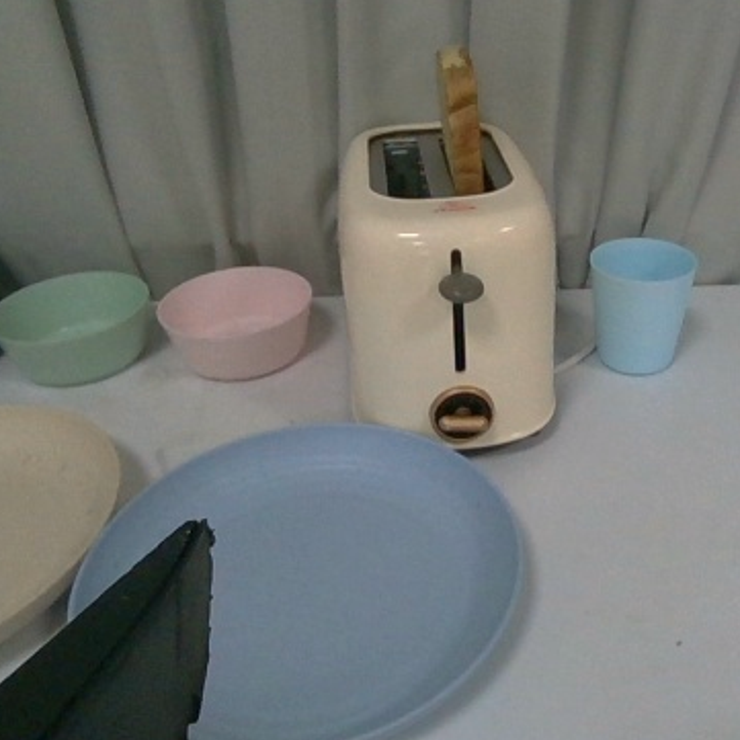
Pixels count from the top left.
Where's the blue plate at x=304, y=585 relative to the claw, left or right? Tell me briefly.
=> Left, judging by the image.
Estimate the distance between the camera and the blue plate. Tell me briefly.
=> Depth: 43.1 cm.
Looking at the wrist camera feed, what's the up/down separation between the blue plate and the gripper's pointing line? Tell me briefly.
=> Estimate: 25.8 cm down.
